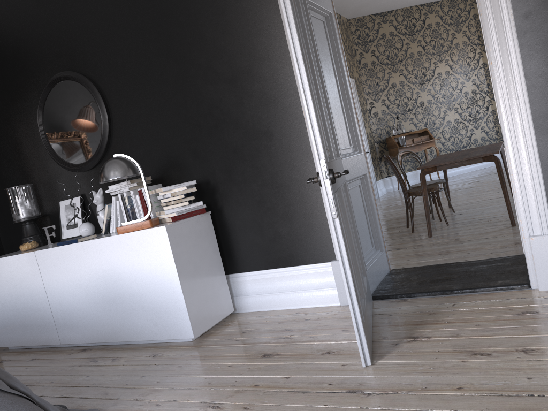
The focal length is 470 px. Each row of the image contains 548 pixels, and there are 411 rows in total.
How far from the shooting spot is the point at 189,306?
11.2 ft

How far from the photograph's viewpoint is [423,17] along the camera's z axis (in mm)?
10591

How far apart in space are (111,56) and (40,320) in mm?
2390

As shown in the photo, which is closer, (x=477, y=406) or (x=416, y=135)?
(x=477, y=406)

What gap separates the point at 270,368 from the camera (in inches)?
106

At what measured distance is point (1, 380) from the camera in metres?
2.45

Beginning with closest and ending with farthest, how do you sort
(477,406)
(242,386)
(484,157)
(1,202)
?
1. (477,406)
2. (242,386)
3. (484,157)
4. (1,202)

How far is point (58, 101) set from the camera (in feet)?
14.5

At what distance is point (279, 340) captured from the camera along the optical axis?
3.11 m

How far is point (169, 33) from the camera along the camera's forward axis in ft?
12.4

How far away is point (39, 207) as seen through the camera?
489 centimetres

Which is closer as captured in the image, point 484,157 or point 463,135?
point 484,157

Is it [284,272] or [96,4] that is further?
[96,4]

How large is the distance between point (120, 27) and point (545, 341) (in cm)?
380

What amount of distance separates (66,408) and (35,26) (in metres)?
3.48

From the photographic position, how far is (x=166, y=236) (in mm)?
3342

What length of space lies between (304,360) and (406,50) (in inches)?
374

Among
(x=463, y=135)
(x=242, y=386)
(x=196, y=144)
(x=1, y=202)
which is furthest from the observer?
(x=463, y=135)

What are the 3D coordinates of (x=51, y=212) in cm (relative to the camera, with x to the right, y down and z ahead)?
(-227, -3, 482)

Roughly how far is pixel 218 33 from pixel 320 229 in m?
1.67

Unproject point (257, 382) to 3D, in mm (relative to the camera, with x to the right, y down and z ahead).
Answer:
(-88, 901, 2553)

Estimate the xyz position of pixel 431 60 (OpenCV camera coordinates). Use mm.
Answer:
(3535, -3472, 10680)

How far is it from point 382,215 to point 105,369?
5105 mm
